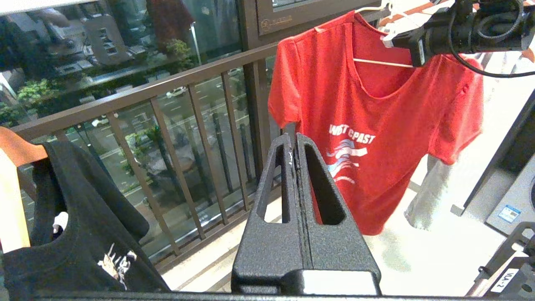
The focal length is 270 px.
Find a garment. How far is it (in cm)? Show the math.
Pixel: (376, 108)
Opposite edges: (305, 31), (423, 156)
Span in the image = sqrt((423 - 305)**2 + (156 - 31)**2) = 172 px
Actual span ~ 41.7 cm
Depth = focal length * actual span / span in the image = 270 * 41.7 / 172 = 65.5 cm
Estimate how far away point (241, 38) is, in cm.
105.2
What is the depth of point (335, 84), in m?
0.639
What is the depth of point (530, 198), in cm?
131.6
